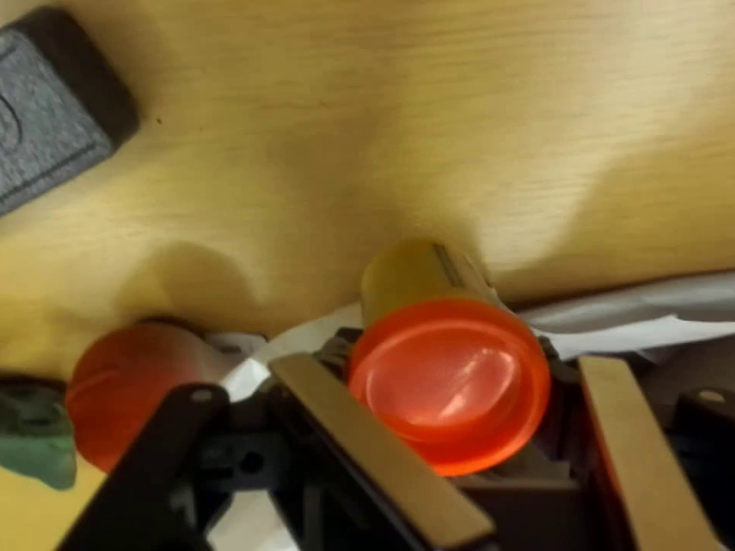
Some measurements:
| nearer to lens (point (62, 143) / point (174, 324)) | point (62, 143) |
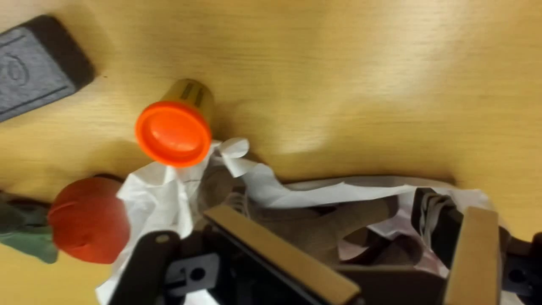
| nearer to lens (point (391, 45) / point (358, 154)) | point (391, 45) |
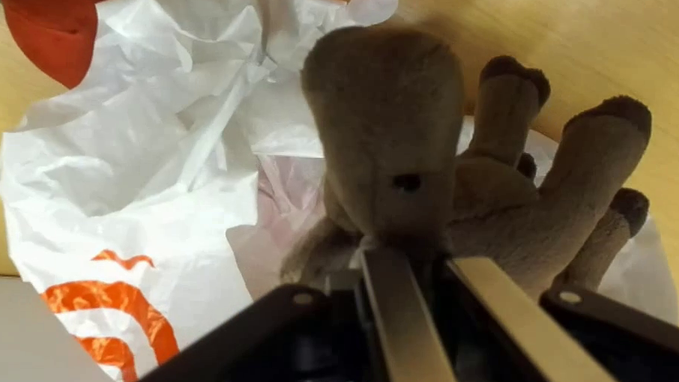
| nearer to lens (point (381, 168) / point (647, 34)) | point (381, 168) |
